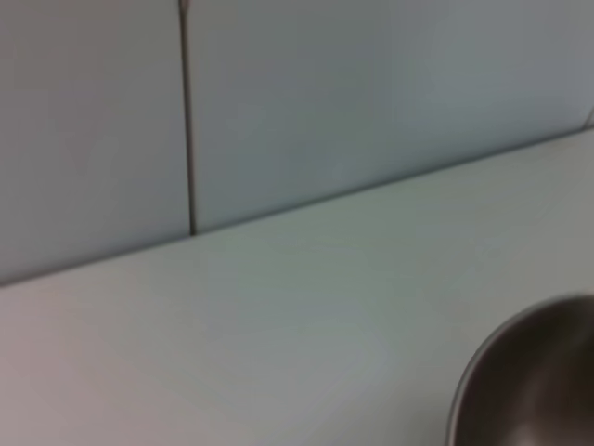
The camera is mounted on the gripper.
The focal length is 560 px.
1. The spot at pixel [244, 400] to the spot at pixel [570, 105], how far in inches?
15.8
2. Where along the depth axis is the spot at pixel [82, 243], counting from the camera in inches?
13.7
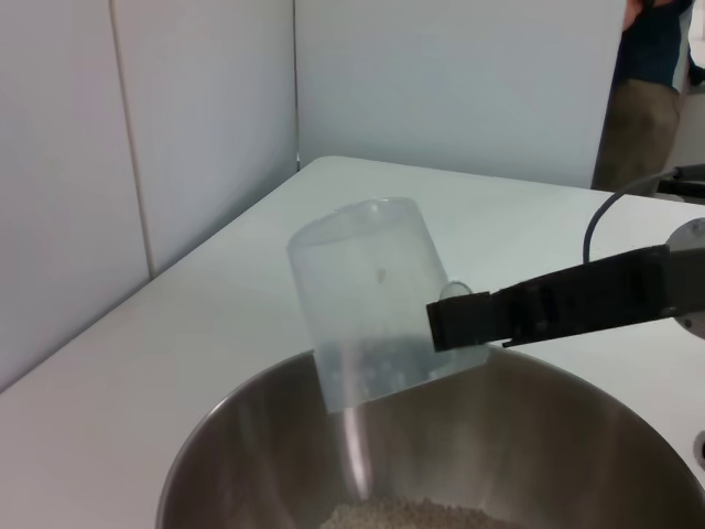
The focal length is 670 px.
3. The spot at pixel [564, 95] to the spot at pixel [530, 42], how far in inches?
2.9
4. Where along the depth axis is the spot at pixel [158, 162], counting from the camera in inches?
23.7
